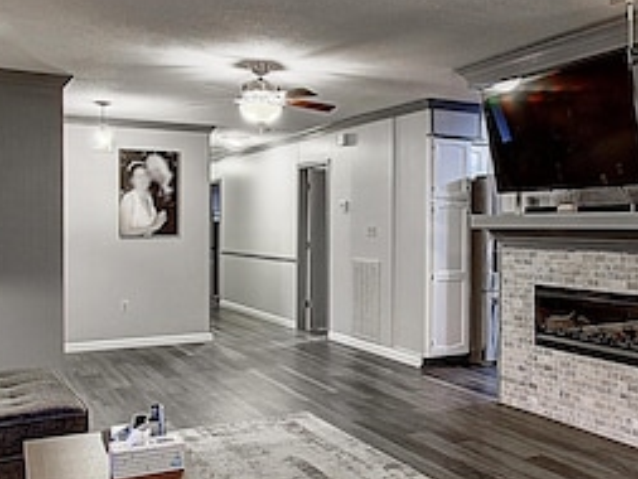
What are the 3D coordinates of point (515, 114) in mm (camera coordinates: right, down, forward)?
(1239, -780, 4677)

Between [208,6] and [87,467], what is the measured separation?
2349 mm

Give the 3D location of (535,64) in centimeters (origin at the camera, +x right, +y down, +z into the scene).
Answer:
(143, -115, 490)

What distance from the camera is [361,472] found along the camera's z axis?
13.2ft

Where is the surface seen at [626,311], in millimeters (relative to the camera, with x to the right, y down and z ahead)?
(1873, 436, 4465)

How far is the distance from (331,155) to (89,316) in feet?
10.0

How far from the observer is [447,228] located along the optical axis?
6985 millimetres

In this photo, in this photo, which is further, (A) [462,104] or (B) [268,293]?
(B) [268,293]

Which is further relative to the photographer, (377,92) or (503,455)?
(377,92)

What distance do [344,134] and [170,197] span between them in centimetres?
197

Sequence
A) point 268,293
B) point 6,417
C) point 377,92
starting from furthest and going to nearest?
point 268,293 > point 377,92 > point 6,417

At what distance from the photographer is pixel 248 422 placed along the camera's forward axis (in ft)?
16.8

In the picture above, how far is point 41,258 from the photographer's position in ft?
20.2

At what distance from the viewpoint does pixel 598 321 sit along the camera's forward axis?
4.69 m

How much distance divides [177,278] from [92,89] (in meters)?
2.57

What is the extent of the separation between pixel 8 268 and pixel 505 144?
3811 mm

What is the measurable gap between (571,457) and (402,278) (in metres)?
3.23

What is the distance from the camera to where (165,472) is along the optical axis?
265cm

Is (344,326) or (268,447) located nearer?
(268,447)

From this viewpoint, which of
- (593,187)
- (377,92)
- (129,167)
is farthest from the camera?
(129,167)

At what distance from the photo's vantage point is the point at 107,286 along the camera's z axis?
818 centimetres

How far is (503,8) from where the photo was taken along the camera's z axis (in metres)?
3.93

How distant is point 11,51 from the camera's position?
527cm
